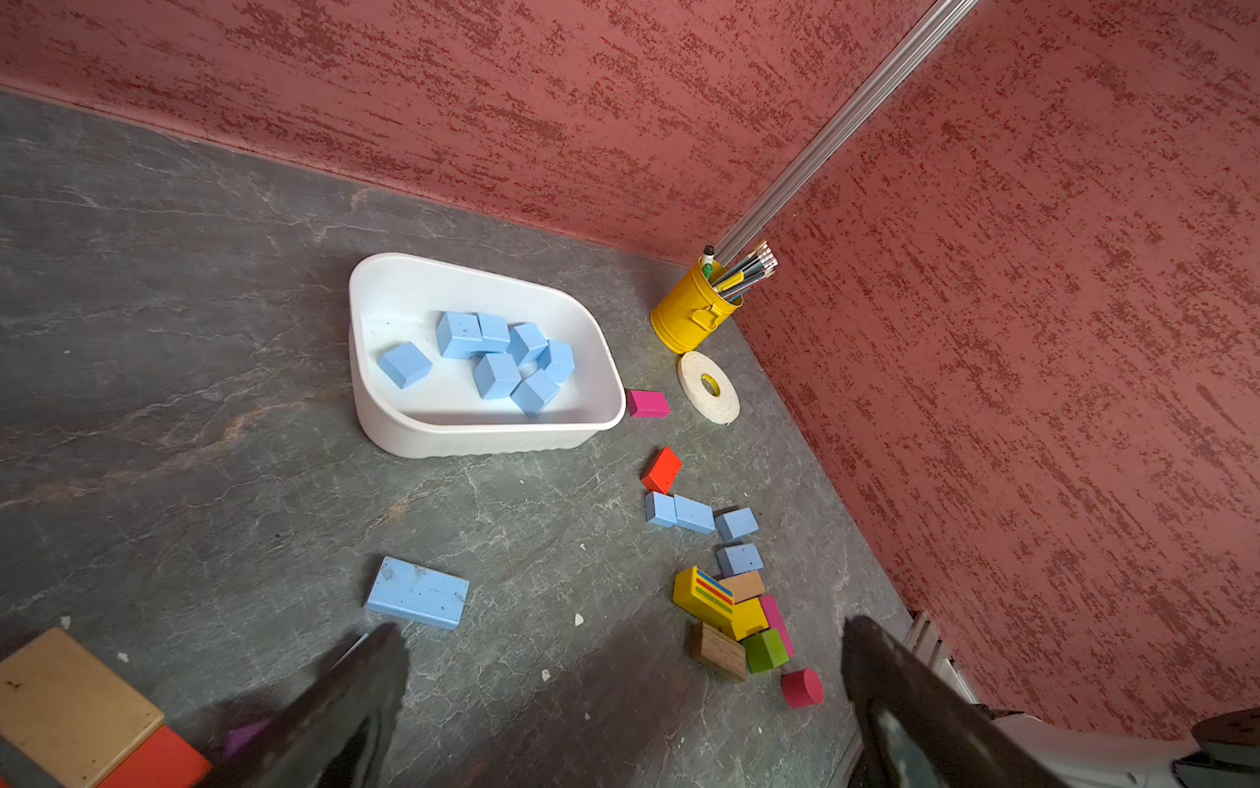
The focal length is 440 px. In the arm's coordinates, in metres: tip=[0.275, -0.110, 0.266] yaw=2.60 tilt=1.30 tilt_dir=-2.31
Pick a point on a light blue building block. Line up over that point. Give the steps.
Light blue building block: at (422, 595)
Where the gripper would land: (357, 770)
Error right in the image ≈ 0.005 m
Error up in the image ≈ 0.086 m
Image right, in the arm's axes = (cos(yaw), sin(yaw)) = (cos(2.60), sin(2.60)) = (-0.857, 0.516)
Image up, in the arm's axes = (-sin(yaw), cos(yaw)) = (-0.516, -0.857)
Move = error right × image right + error up × image up = 0.005 × (-0.857, 0.516) + 0.086 × (-0.516, -0.857) = (-0.049, -0.071) m
New position = tip + move = (0.275, -0.110) + (-0.049, -0.071) = (0.226, -0.181) m
Length of the move = √((-0.049)² + (-0.071)²) = 0.086 m
Lined up before moving (within 0.02 m)? 0.086 ≥ 0.02, so no
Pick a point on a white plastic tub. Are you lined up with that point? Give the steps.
White plastic tub: at (453, 408)
Where the gripper would land: (357, 770)
Error right in the image ≈ -0.015 m (as if seen from straight overhead; perspective puts the point's pixel right of the landing spot)
Error up in the image ≈ 0.238 m
Image right, in the arm's axes = (cos(yaw), sin(yaw)) = (cos(2.60), sin(2.60)) = (-0.857, 0.516)
Image up, in the arm's axes = (-sin(yaw), cos(yaw)) = (-0.516, -0.857)
Move = error right × image right + error up × image up = -0.015 × (-0.857, 0.516) + 0.238 × (-0.516, -0.857) = (-0.110, -0.212) m
New position = tip + move = (0.275, -0.110) + (-0.110, -0.212) = (0.165, -0.322) m
Length of the move = √((-0.110)² + (-0.212)²) = 0.239 m
Lined up (within 0.02 m)? 0.239 ≥ 0.02, so no
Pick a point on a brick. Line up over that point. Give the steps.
Brick: at (715, 649)
Where the gripper would land: (357, 770)
Error right in the image ≈ 0.281 m
Error up in the image ≈ 0.100 m
Image right, in the arm's axes = (cos(yaw), sin(yaw)) = (cos(2.60), sin(2.60)) = (-0.857, 0.516)
Image up, in the arm's axes = (-sin(yaw), cos(yaw)) = (-0.516, -0.857)
Move = error right × image right + error up × image up = 0.281 × (-0.857, 0.516) + 0.100 × (-0.516, -0.857) = (-0.292, 0.059) m
New position = tip + move = (0.275, -0.110) + (-0.292, 0.059) = (-0.017, -0.051) m
Length of the move = √((-0.292)² + 0.059²) = 0.298 m
Lined up before moving (within 0.02 m)? 0.298 ≥ 0.02, so no
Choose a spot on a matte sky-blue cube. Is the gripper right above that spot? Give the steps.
Matte sky-blue cube: at (496, 373)
Where the gripper would land: (357, 770)
Error right in the image ≈ 0.007 m
Error up in the image ≈ 0.268 m
Image right, in the arm's axes = (cos(yaw), sin(yaw)) = (cos(2.60), sin(2.60)) = (-0.857, 0.516)
Image up, in the arm's axes = (-sin(yaw), cos(yaw)) = (-0.516, -0.857)
Move = error right × image right + error up × image up = 0.007 × (-0.857, 0.516) + 0.268 × (-0.516, -0.857) = (-0.144, -0.226) m
New position = tip + move = (0.275, -0.110) + (-0.144, -0.226) = (0.131, -0.336) m
Length of the move = √((-0.144)² + (-0.226)²) = 0.268 m
Lined up (within 0.02 m)? 0.268 ≥ 0.02, so no
